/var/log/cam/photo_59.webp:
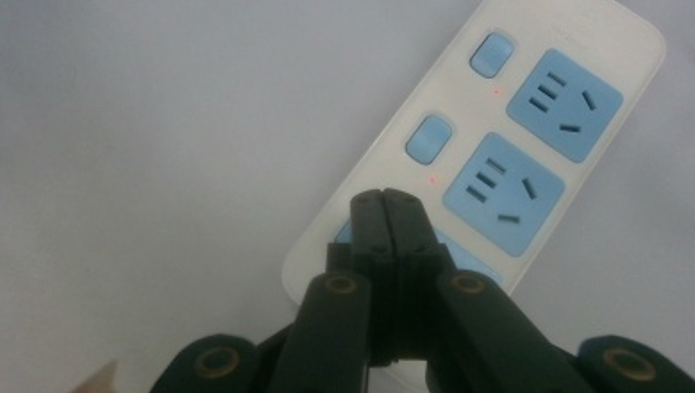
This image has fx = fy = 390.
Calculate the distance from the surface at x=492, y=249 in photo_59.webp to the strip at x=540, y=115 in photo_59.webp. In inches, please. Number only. 2.1
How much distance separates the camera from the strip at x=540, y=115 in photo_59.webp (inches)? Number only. 5.7
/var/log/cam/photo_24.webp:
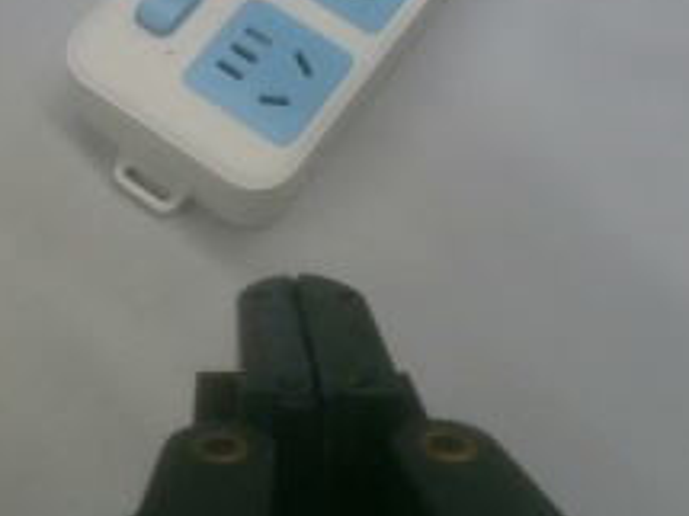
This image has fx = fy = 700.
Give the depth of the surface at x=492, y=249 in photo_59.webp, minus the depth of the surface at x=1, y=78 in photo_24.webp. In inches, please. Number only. -2.5
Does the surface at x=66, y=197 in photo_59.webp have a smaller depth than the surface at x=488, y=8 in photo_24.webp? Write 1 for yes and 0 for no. 1
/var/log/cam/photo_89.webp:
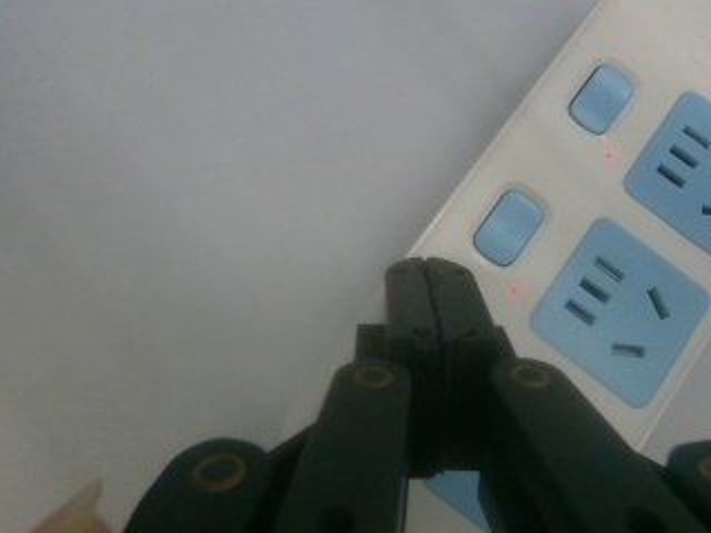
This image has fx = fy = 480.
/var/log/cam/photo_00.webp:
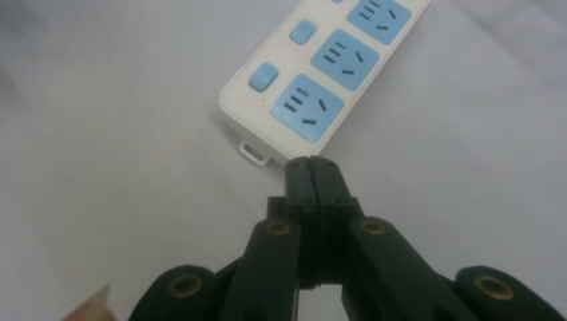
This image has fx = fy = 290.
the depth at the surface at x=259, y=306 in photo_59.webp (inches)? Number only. 6.4
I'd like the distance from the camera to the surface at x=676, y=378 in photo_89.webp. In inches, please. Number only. 4.3
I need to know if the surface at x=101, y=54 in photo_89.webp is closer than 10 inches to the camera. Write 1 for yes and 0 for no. 1
